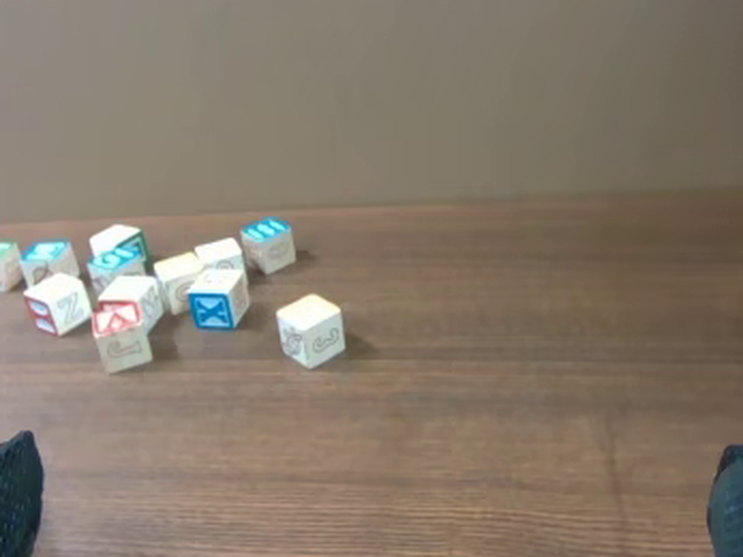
Input: Always grabbing the rightmost remaining item in view, which of the pale cube at (176, 271) or the bird cube at (56, 298) gets picked second?
Output: The bird cube.
Input: If crop_x is updated from the bird cube at (56, 298)'s center x to the pale cube at (176, 271)'s center x, does the crop move toward the right or left?
Output: Right.
